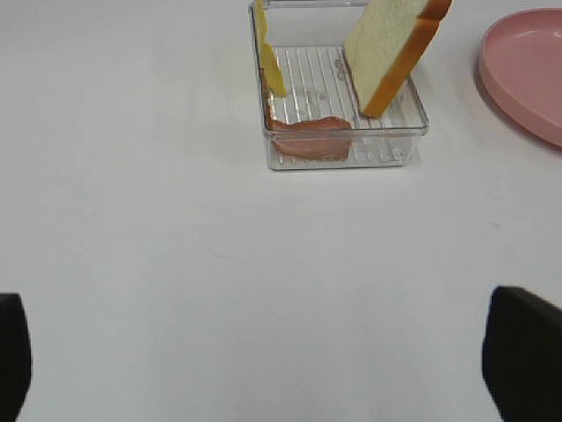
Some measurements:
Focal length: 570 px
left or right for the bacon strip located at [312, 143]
right
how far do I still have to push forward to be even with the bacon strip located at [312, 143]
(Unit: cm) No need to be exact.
34cm
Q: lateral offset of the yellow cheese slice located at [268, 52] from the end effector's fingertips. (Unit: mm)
17mm right
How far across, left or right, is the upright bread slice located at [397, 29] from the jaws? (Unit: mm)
124mm right
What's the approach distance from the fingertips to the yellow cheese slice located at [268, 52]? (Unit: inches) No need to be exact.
17in
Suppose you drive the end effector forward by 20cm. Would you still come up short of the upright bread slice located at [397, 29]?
yes
